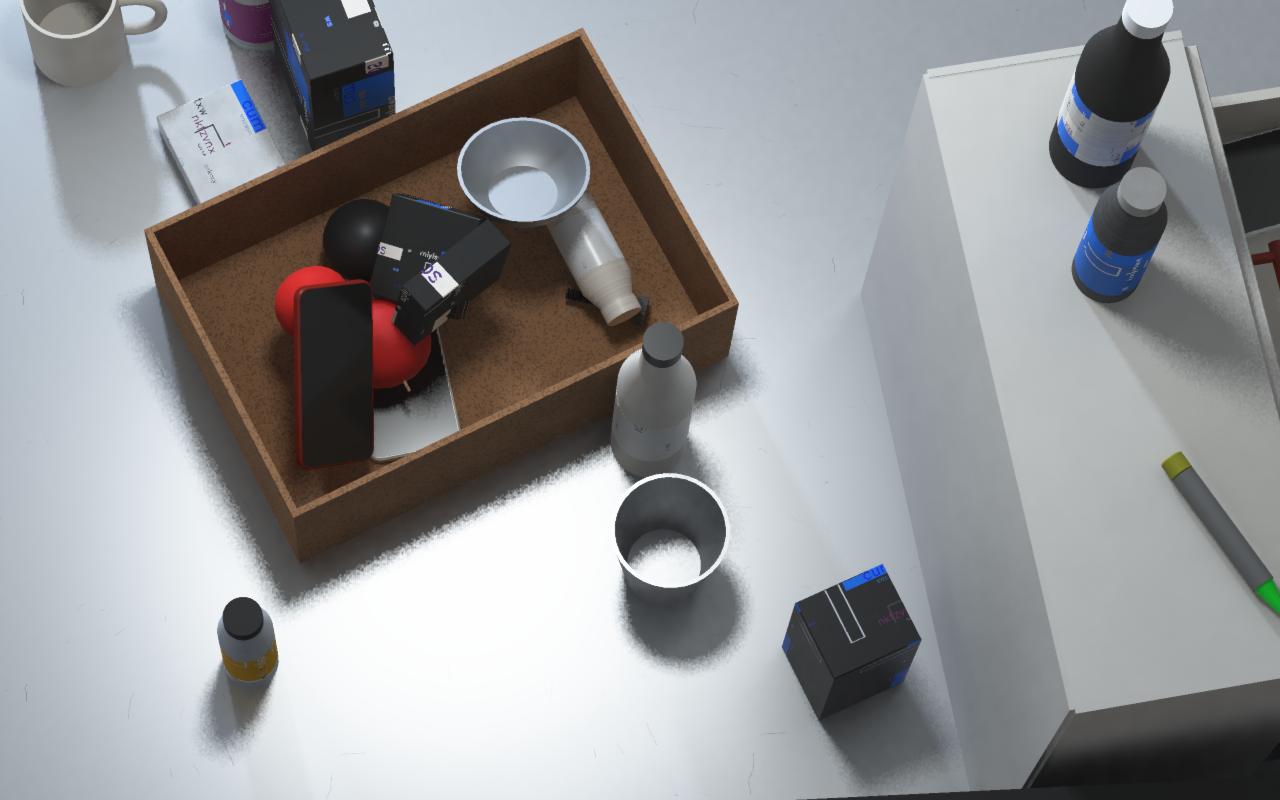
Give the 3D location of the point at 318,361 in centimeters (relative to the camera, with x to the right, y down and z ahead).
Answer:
(-24.6, -2.9, 287.0)

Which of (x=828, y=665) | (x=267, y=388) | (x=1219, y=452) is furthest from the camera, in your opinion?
(x=267, y=388)

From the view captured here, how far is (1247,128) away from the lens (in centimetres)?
279.0

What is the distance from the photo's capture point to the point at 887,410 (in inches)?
117.57

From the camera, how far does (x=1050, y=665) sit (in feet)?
8.238

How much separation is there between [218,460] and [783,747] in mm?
497

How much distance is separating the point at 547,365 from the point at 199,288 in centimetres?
28.4

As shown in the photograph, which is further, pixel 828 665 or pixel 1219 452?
pixel 828 665

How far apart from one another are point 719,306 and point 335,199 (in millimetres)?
340

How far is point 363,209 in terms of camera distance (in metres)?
2.955

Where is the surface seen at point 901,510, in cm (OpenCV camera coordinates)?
(20.6, 8.7, 296.5)

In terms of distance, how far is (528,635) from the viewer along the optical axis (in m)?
2.917

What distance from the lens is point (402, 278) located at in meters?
2.912

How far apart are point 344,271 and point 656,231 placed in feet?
0.833

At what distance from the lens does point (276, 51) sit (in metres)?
3.052

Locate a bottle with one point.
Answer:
(1121, 236)

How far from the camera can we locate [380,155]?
2.973 meters

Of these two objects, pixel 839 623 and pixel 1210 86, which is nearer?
pixel 839 623
